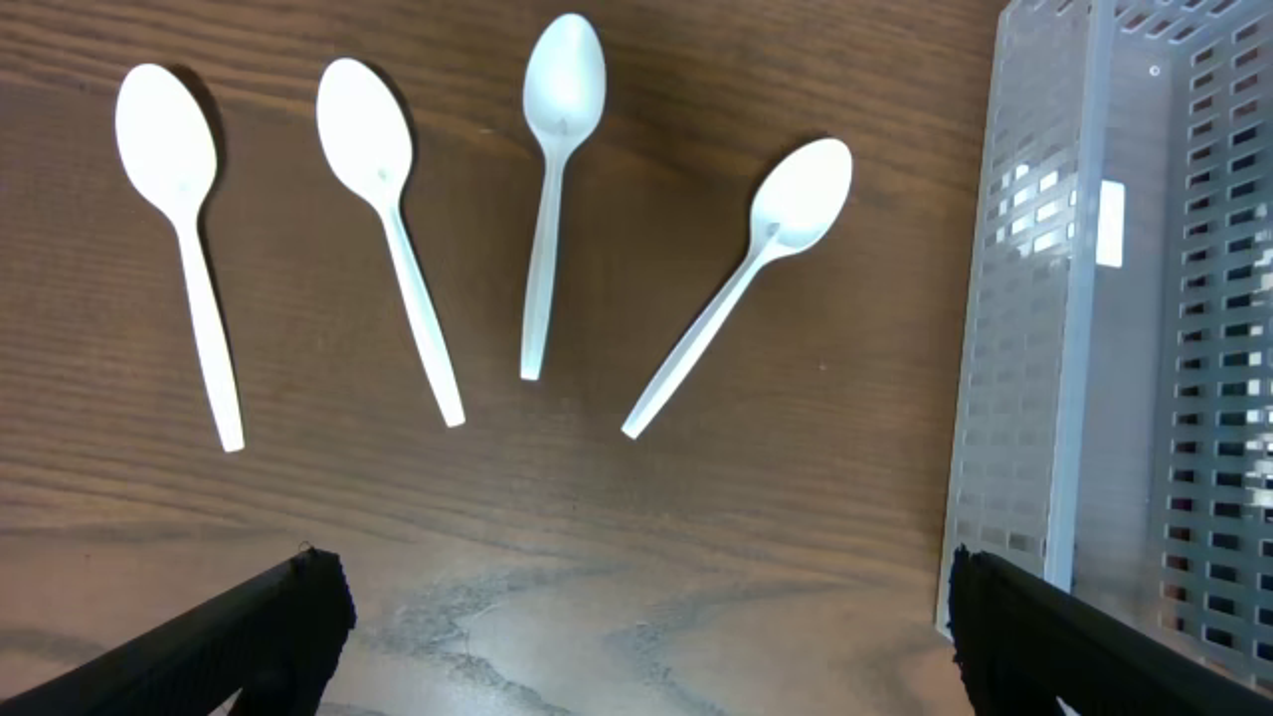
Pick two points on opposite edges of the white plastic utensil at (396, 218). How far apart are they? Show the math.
Physical size ≈ 15.0 cm
Edge pixels: (337, 60), (455, 375)
Apparent size = sqrt((455 - 337)^2 + (375 - 60)^2) = 336 px
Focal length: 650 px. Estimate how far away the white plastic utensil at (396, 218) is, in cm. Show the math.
Distance = focal length * physical size / apparent size = 650 * 15.0 / 336 = 29.0 cm
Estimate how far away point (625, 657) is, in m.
0.28
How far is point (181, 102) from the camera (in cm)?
28.1
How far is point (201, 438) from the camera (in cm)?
27.5
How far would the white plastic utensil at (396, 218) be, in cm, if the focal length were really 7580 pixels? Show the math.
Distance = focal length * physical size / apparent size = 7580 * 15.0 / 336 = 338.4 cm
